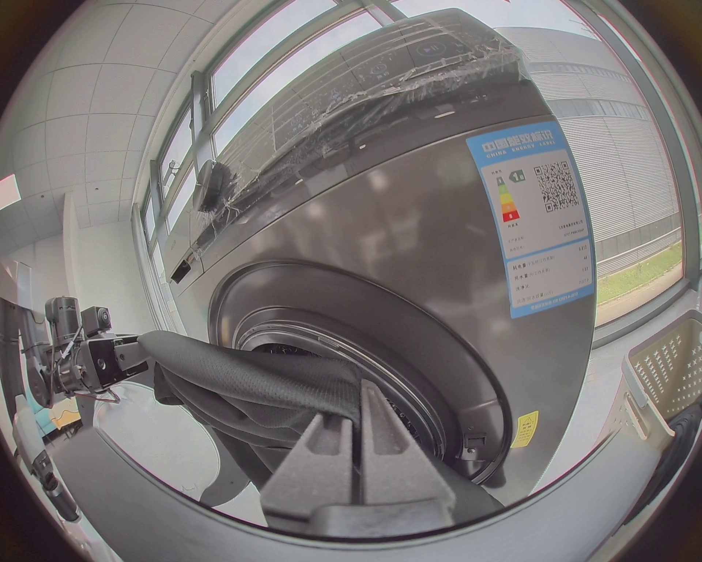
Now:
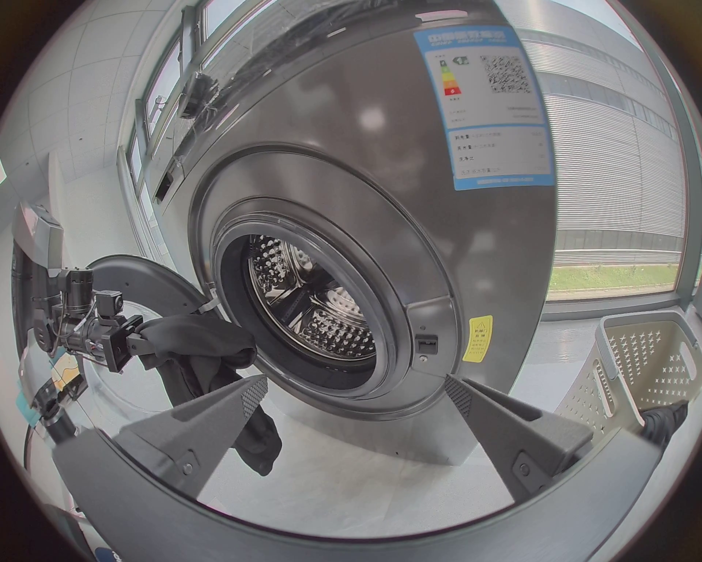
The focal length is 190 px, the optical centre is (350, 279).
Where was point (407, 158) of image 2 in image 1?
[459, 285]
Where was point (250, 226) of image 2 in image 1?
[281, 336]
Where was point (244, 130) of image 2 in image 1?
[269, 239]
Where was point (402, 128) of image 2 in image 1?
[453, 254]
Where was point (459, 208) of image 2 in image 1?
[510, 328]
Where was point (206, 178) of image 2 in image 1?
[228, 277]
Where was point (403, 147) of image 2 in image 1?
[454, 273]
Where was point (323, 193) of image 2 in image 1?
[365, 314]
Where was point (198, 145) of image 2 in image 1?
[218, 243]
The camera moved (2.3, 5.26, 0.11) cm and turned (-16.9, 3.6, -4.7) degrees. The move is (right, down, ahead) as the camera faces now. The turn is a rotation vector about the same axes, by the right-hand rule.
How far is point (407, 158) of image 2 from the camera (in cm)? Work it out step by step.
In image 1: (459, 285)
Lens distortion: too large to triangulate
Depth by eye ~ 10.4 cm
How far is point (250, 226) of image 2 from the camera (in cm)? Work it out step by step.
In image 1: (281, 336)
Lens distortion: too large to triangulate
Depth by eye ~ 18.6 cm
